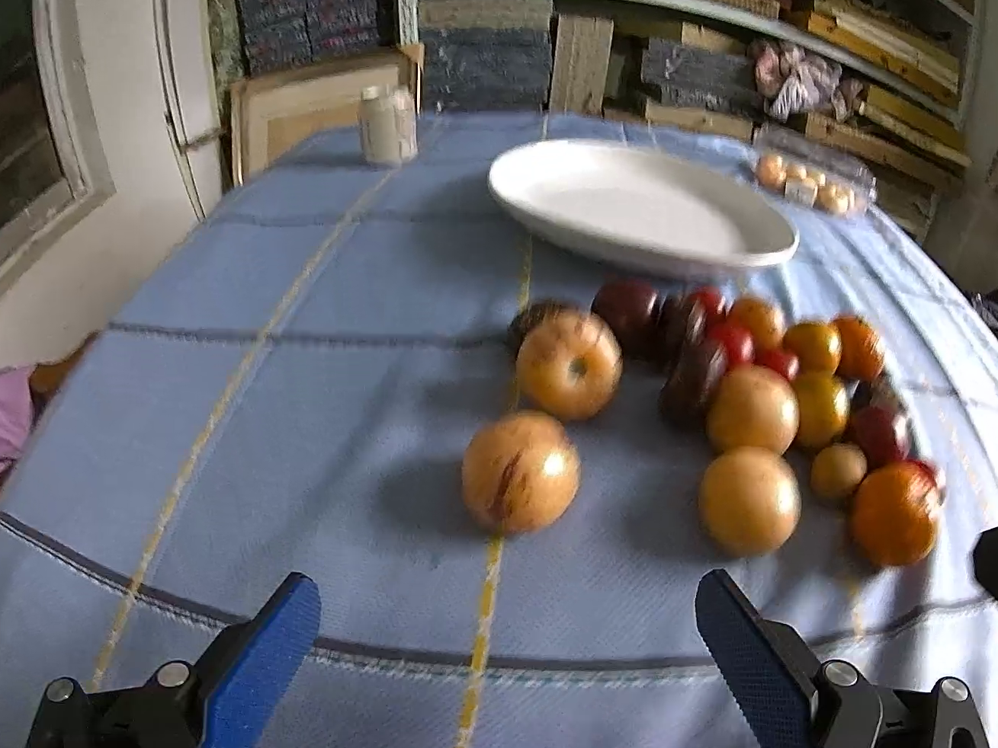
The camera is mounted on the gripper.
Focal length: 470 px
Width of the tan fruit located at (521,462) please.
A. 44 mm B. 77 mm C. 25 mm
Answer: A. 44 mm
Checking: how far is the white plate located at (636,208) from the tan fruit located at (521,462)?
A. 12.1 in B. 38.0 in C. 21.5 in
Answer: A. 12.1 in
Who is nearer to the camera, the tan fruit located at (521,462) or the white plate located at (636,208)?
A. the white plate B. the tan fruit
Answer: B. the tan fruit
